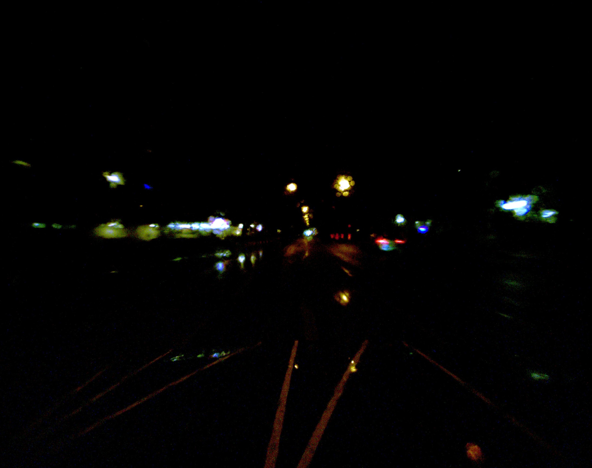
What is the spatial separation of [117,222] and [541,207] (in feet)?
201

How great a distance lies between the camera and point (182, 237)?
3506cm

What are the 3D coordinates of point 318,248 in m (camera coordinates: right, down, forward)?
(2.61, 1.48, 24.89)

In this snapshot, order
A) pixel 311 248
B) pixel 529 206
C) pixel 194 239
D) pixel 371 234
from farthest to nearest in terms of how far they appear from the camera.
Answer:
pixel 371 234 > pixel 529 206 > pixel 194 239 > pixel 311 248

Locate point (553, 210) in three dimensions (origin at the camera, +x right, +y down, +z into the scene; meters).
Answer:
(39.19, -3.97, 31.71)

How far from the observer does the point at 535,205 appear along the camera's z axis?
3257 cm

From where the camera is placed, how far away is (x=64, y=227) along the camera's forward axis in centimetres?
2358

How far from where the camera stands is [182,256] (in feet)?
55.7

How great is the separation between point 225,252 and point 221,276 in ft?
36.4

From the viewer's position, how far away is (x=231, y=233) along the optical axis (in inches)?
1478

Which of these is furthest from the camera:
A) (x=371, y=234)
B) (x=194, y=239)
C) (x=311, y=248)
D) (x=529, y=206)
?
(x=371, y=234)

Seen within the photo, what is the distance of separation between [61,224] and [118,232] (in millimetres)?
5246

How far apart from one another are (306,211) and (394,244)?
4989 cm

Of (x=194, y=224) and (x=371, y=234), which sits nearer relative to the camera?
(x=194, y=224)

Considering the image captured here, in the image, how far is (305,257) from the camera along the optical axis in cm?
1553

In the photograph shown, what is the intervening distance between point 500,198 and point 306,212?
139ft

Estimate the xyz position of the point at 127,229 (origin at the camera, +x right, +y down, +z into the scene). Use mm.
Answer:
(-23862, -938, 29194)

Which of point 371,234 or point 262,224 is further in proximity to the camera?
point 371,234

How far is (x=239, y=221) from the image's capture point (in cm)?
3667

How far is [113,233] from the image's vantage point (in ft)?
90.4

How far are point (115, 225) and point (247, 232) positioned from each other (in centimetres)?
1732

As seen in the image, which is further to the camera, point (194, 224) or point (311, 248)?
point (194, 224)

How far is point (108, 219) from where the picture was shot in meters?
27.1
